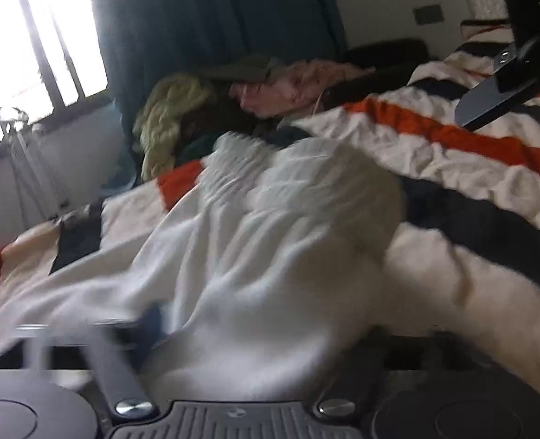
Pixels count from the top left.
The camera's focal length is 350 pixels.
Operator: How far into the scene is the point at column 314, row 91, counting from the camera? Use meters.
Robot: 1.275 meters
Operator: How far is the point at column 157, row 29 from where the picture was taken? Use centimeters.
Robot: 144.0 centimeters
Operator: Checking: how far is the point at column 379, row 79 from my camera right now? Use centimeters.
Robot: 115.7 centimeters
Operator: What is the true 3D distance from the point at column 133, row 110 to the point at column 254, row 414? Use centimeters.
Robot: 164.1 centimeters
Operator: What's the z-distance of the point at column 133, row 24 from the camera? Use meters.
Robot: 1.379 meters
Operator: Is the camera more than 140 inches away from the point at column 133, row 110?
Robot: No
